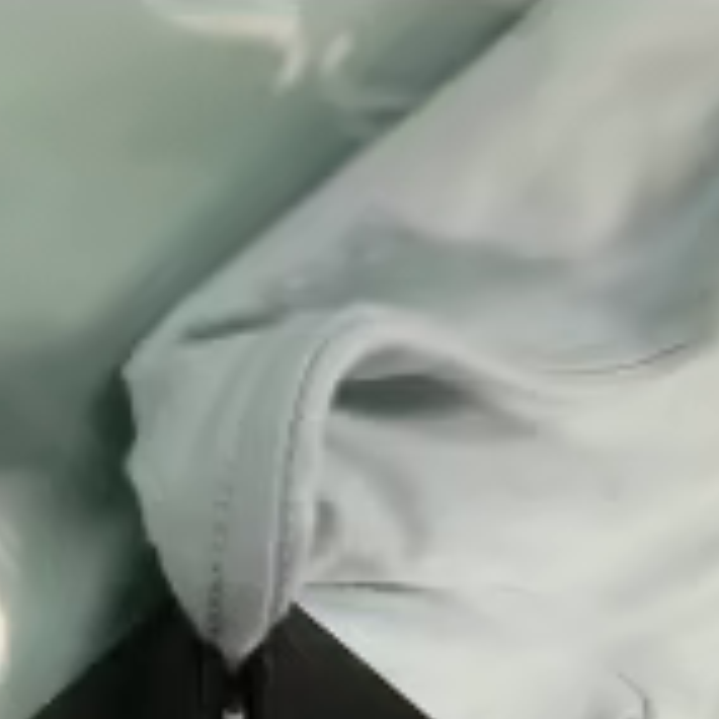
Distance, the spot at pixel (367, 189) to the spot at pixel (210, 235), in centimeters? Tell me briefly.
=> Close to 2.7 cm.
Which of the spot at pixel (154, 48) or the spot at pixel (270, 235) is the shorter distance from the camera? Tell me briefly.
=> The spot at pixel (154, 48).
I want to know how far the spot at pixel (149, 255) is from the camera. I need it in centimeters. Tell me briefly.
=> Around 16.1 cm.
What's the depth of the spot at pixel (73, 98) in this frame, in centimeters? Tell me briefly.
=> About 14.3 cm.
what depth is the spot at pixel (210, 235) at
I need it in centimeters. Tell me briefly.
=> Looks like 16.6 cm.
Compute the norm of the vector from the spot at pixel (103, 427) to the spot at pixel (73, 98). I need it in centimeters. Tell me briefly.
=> approx 4.8 cm
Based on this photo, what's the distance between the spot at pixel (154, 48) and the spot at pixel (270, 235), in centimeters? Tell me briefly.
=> About 3.4 cm.
